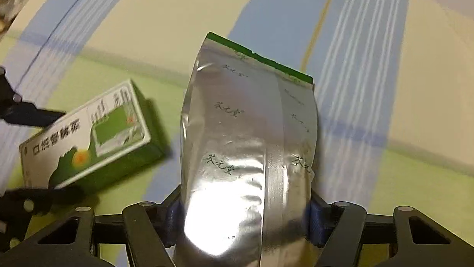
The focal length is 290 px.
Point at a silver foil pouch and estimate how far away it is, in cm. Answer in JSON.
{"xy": [248, 156], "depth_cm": 11.7}
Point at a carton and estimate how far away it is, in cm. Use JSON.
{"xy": [90, 140], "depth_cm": 17.9}
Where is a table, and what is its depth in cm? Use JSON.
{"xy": [450, 112], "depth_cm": 18.6}
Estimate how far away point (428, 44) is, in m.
0.212
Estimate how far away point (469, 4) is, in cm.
22.7
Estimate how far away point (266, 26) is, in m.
0.237
